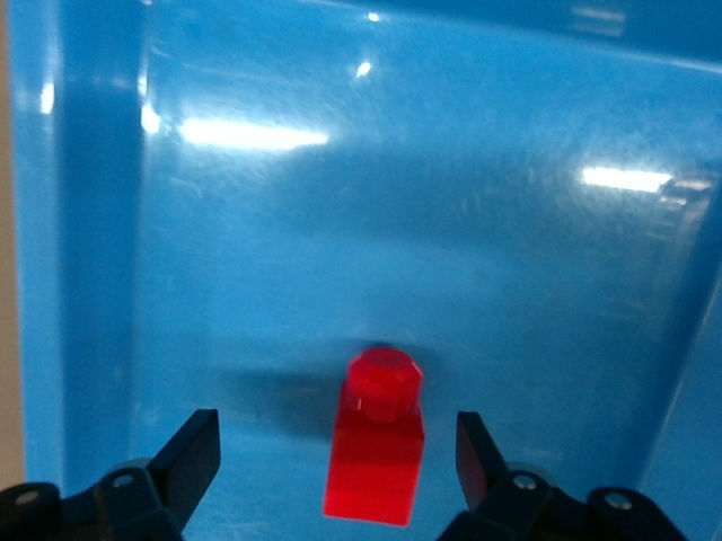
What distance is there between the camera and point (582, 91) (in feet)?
0.48

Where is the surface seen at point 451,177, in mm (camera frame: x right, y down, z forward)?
(31, -35, 155)

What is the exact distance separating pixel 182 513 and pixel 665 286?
181mm

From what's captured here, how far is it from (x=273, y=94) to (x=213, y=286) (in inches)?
2.90

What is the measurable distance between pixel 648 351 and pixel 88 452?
221 mm

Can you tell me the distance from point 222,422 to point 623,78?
7.75 inches

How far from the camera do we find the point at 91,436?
16.7 centimetres

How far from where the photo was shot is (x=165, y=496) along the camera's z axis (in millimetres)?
115

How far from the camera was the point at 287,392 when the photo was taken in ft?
0.58

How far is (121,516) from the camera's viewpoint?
95 mm

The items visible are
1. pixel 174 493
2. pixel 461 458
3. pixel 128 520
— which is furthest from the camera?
pixel 461 458

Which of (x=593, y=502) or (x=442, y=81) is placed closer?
(x=593, y=502)

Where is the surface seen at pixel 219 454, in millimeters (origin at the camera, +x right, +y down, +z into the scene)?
(-52, 64, 155)

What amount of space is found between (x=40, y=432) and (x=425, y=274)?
15.0 centimetres

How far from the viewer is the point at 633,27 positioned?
0.451ft

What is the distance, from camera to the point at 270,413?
17.9 cm

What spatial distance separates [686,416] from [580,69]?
0.14 m

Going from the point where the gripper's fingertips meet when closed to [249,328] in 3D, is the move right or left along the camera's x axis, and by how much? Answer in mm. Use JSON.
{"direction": "left", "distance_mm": 34}

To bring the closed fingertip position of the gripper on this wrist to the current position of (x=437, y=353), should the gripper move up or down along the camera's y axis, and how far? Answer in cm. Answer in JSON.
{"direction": "up", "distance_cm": 3.2}

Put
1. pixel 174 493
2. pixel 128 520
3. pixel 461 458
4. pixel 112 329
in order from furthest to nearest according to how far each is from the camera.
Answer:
pixel 112 329 → pixel 461 458 → pixel 174 493 → pixel 128 520

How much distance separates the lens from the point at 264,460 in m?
0.18

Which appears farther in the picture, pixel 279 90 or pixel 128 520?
pixel 279 90

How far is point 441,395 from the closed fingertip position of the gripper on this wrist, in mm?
45

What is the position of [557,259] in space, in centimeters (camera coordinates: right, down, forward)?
(7.2, -0.6, 16.1)

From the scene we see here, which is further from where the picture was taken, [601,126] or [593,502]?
[601,126]

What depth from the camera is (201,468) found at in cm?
13.8

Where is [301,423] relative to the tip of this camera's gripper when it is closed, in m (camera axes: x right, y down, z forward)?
(-0.016, -0.001, 0.016)
